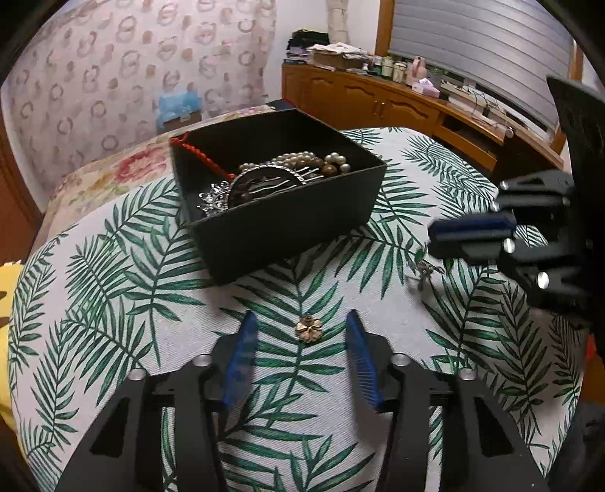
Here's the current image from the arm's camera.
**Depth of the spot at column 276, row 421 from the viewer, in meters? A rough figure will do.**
0.10 m.

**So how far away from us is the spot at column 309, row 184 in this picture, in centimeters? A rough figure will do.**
12 cm.

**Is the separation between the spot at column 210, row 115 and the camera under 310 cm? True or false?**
True.

